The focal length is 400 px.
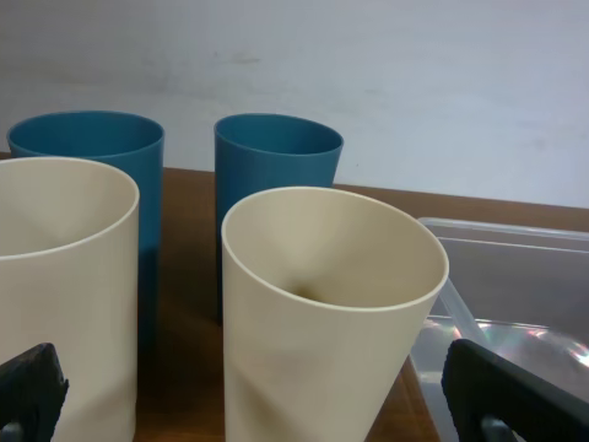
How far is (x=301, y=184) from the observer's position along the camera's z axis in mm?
262

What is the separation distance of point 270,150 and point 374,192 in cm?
35.3

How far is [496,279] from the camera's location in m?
0.373

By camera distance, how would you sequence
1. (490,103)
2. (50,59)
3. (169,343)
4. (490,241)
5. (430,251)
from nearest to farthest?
(430,251)
(169,343)
(490,241)
(50,59)
(490,103)

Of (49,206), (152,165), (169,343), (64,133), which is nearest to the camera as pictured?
(49,206)

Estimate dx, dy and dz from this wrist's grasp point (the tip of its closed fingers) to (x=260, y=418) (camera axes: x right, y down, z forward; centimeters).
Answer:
(-0.5, 5.0, 7.4)

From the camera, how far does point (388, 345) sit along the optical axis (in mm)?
149

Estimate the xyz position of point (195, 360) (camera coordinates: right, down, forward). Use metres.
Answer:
(-0.077, 0.108, 0.303)

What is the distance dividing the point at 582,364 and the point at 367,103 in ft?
1.332

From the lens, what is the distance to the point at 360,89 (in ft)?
1.941

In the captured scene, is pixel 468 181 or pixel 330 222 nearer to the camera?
pixel 330 222

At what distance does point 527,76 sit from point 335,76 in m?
0.272

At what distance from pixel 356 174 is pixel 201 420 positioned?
1.558ft

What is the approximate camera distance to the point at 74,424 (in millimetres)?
177

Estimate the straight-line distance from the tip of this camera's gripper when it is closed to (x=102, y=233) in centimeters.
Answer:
8.6

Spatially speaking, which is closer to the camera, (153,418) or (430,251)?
(430,251)

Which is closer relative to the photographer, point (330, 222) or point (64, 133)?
point (330, 222)

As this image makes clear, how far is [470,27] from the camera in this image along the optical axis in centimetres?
55.9

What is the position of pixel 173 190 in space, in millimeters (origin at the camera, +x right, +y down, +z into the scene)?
(-169, -42, 543)

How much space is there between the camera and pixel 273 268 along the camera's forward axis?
20.9 centimetres

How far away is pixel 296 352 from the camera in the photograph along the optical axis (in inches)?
5.75

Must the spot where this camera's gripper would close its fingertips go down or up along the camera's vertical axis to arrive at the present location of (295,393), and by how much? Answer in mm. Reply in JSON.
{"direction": "down", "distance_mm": 33}

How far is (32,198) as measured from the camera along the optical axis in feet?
0.629

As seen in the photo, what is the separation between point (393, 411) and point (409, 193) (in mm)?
433

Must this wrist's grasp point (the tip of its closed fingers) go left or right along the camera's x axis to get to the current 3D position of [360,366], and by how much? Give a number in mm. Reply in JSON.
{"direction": "right", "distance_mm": 34}

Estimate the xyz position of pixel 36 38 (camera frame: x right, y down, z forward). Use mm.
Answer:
(-369, -261, 534)

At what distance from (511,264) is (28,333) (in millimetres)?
367
